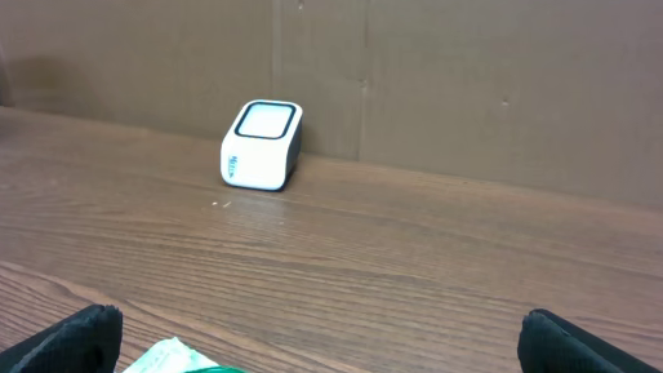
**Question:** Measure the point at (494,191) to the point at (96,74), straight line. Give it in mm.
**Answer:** 730 millimeters.

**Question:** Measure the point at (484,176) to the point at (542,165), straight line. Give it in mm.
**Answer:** 77 millimeters.

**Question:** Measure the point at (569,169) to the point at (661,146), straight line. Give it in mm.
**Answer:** 104 millimeters.

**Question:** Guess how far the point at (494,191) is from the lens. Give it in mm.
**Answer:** 587 millimeters.

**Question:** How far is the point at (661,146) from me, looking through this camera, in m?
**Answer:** 0.53 meters.

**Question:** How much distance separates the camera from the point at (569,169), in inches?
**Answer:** 23 inches.

